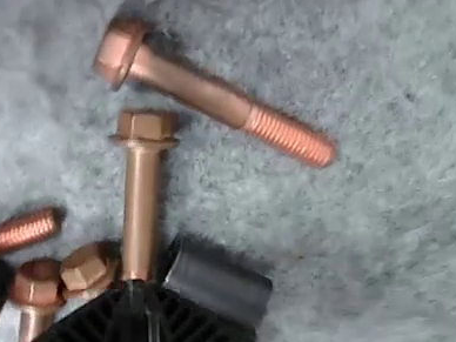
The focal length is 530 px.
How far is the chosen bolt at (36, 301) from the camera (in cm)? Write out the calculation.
Actual size ≈ 1.6 cm
Edges: (15, 304), (64, 299)
Size in the image = sqrt((64 - 15)^2 + (304 - 299)^2) = 49 px
Distance from the camera = focal length * actual size / size in the image = 530 * 1.6 / 49 = 17.3 cm
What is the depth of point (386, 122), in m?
0.167
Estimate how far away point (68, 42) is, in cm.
15.6
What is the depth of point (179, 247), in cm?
16.9
